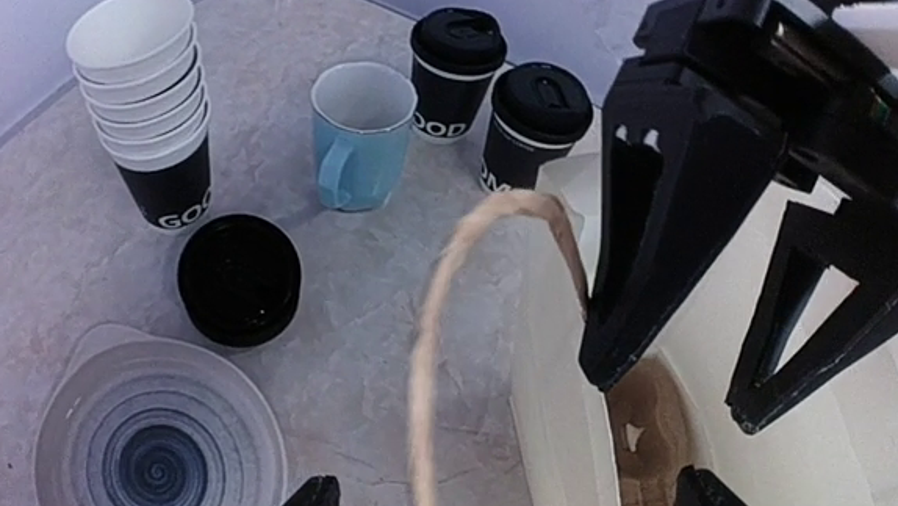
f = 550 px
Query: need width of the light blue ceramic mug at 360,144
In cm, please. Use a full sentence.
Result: Measured across, the light blue ceramic mug at 360,144 comes to 7.4 centimeters.
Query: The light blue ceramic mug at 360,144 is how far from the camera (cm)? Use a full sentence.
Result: In camera coordinates, the light blue ceramic mug at 360,144 has a depth of 39.0 centimeters.
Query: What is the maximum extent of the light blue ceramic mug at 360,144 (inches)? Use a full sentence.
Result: The estimated length of the light blue ceramic mug at 360,144 is 4.9 inches.
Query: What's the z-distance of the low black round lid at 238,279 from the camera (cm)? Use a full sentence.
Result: The low black round lid at 238,279 has a depth from the camera of 36.8 centimeters.
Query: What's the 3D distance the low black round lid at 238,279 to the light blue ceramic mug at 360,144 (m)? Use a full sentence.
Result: The direct distance between the low black round lid at 238,279 and the light blue ceramic mug at 360,144 works out to 0.133 meters.
